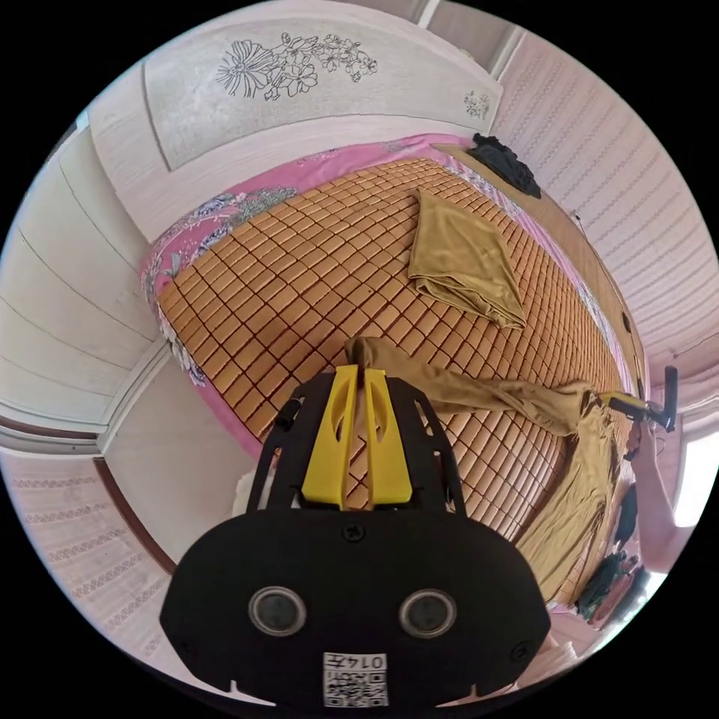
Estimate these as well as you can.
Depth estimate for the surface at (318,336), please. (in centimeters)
25.5 cm.
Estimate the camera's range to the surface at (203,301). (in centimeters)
24.1 cm.
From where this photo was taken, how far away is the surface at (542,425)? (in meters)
0.286 m.
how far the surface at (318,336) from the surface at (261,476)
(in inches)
8.2 in.
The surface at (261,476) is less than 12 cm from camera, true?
Yes.
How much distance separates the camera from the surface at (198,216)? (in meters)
0.277 m.
